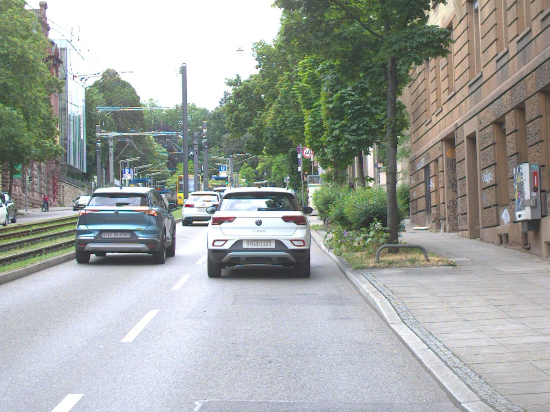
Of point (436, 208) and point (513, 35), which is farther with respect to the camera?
point (436, 208)

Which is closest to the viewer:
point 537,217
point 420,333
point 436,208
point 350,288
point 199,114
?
point 420,333

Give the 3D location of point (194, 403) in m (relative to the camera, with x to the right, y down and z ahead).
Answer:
(-0.58, 1.41, 8.48)

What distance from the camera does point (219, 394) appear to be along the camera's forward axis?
884cm

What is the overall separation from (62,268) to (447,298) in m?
9.50

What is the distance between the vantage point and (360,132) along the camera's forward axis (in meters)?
26.5

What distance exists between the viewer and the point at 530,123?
23.3 meters

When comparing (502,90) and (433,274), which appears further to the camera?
(502,90)

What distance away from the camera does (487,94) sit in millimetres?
28375

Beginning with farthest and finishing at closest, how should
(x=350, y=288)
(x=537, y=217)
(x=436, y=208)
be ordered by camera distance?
1. (x=436, y=208)
2. (x=537, y=217)
3. (x=350, y=288)

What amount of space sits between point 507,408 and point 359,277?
453 inches

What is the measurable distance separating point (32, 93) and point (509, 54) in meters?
43.3

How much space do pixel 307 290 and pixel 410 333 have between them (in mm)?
5746

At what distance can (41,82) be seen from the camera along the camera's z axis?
65.2m

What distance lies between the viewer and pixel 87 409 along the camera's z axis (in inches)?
325

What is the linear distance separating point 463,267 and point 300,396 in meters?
11.4

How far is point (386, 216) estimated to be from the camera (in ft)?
72.3

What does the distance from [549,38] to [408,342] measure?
38.0 feet

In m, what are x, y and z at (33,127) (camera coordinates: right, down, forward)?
(-13.17, -4.24, 64.19)

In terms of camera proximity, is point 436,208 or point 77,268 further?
point 436,208

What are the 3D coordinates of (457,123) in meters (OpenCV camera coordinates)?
(5.13, -2.30, 33.06)

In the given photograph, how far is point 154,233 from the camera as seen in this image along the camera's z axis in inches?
893

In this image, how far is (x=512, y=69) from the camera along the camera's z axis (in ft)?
83.1
